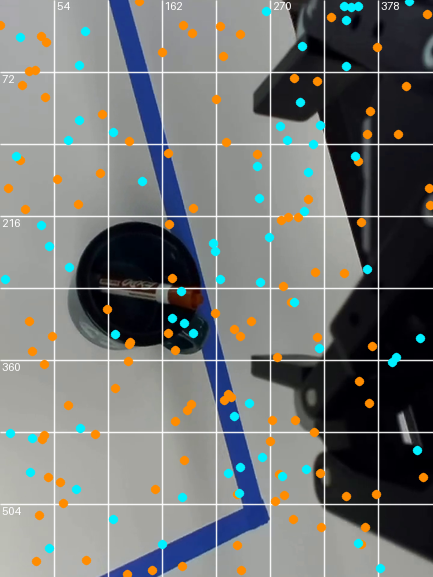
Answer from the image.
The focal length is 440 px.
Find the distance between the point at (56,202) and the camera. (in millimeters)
442
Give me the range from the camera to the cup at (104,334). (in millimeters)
346
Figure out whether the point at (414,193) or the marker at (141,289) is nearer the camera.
point at (414,193)
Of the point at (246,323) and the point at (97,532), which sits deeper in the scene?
point at (246,323)
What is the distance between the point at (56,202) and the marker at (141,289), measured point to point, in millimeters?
142
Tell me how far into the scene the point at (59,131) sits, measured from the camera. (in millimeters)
461
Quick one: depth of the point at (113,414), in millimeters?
418
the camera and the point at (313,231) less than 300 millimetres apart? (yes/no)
no
